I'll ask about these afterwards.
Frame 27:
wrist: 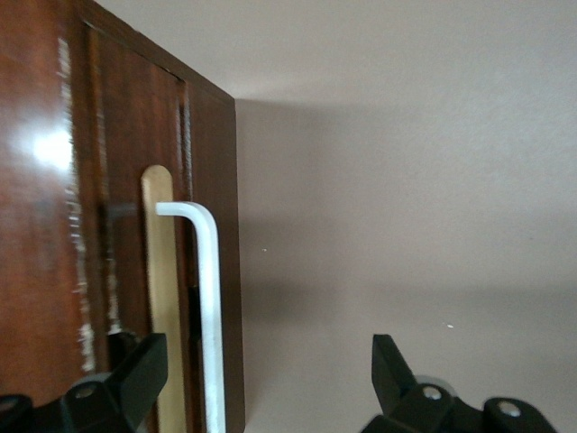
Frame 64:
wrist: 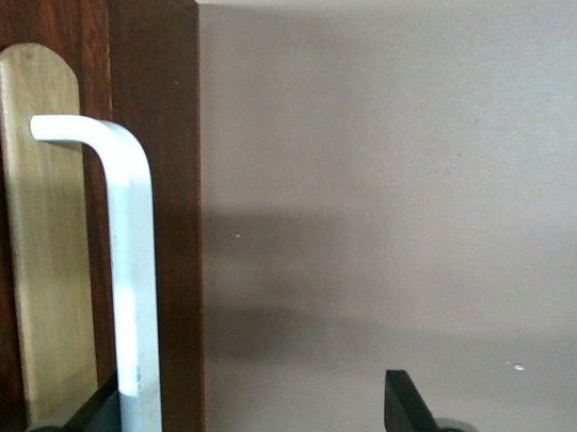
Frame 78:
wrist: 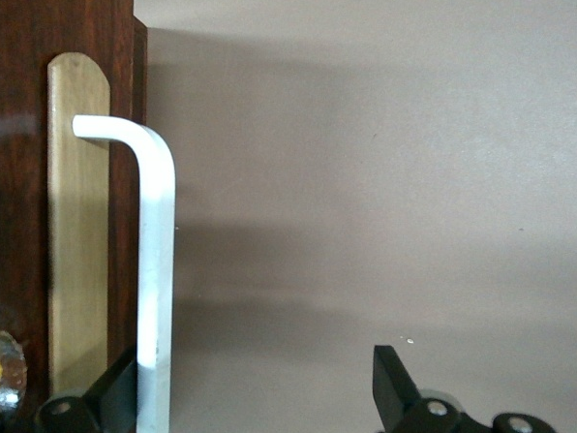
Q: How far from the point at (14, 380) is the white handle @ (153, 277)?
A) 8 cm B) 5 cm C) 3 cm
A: B) 5 cm
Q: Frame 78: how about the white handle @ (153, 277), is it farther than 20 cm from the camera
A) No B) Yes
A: A) No
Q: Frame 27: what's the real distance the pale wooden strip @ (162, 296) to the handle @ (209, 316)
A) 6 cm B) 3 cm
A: B) 3 cm
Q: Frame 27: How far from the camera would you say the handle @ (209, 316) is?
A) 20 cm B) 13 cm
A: A) 20 cm
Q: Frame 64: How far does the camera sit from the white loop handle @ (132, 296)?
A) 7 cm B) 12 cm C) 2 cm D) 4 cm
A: B) 12 cm
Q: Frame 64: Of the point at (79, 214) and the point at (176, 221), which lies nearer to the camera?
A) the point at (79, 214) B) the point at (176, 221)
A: A) the point at (79, 214)
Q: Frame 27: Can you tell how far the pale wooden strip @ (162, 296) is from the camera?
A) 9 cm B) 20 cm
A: B) 20 cm
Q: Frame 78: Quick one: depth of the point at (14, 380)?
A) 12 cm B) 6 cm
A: A) 12 cm
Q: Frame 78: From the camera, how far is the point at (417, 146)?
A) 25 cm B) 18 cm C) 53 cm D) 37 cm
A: A) 25 cm
